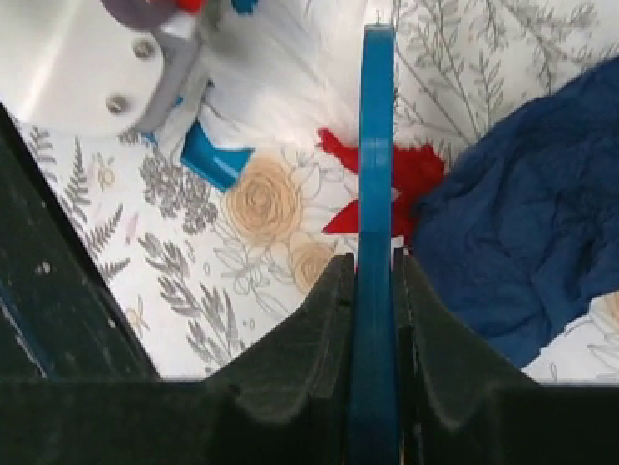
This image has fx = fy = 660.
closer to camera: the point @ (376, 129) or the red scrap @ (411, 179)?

the point @ (376, 129)

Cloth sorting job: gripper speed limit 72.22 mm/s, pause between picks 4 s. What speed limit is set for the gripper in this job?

72.22 mm/s

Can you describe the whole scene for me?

A gripper with a long blue strip down its middle is held over a white surface printed with flowers and leaves. Dark blue cloth lies on the right, with red and white fabric near the centre and top. A white object with round metal fasteners is at the upper left, and a dark edge runs down the left side.

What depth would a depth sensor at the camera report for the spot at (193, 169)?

approx. 308 millimetres

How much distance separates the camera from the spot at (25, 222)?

approx. 381 millimetres

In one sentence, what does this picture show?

It shows a close view from a gripper over pieces of coloured fabric on a floral-patterned surface.

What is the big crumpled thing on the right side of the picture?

It is a piece of dark blue cloth.

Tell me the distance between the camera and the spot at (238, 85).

approx. 278 millimetres

